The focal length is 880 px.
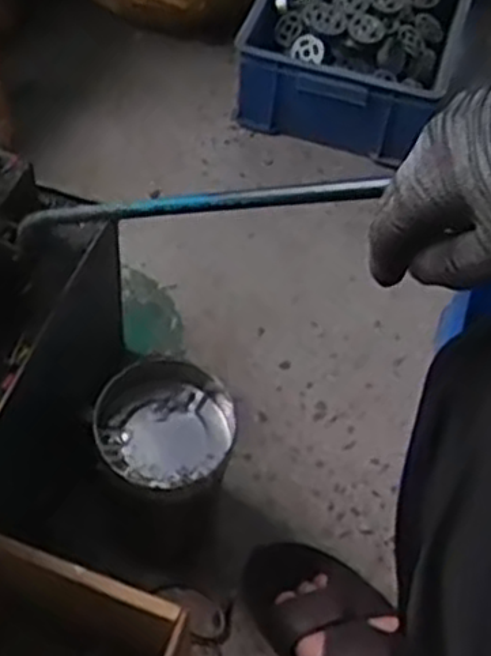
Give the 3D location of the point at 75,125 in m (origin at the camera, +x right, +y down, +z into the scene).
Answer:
(-0.264, -0.314, 1.326)

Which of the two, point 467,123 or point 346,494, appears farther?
point 346,494

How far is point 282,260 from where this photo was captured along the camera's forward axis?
1.12m

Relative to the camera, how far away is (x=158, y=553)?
91.3cm

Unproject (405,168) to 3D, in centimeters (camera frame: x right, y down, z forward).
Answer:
(7.8, -7.8, 42.6)

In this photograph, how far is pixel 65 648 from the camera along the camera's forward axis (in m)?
0.83

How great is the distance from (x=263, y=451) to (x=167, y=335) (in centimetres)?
19.5

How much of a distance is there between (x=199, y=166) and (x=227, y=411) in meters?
0.58

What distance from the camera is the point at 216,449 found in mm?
820

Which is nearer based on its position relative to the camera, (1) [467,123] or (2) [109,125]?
(1) [467,123]

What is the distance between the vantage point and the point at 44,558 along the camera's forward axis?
0.72 m

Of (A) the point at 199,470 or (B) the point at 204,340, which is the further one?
(B) the point at 204,340

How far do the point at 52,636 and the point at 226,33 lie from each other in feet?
3.23

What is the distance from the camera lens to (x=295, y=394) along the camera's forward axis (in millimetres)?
1067

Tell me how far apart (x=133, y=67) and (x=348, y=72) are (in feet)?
1.43

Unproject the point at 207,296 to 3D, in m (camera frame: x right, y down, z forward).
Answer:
(-0.050, -0.043, 1.135)

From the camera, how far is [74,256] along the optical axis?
829 mm

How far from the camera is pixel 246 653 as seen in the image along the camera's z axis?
90.1 cm

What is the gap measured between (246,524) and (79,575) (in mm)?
286

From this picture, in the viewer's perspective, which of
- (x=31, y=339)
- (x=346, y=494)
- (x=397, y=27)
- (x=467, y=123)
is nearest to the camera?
(x=467, y=123)

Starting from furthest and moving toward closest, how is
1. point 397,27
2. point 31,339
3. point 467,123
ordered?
point 397,27 > point 31,339 > point 467,123

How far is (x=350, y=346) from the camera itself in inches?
42.60

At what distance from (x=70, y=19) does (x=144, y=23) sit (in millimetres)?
195
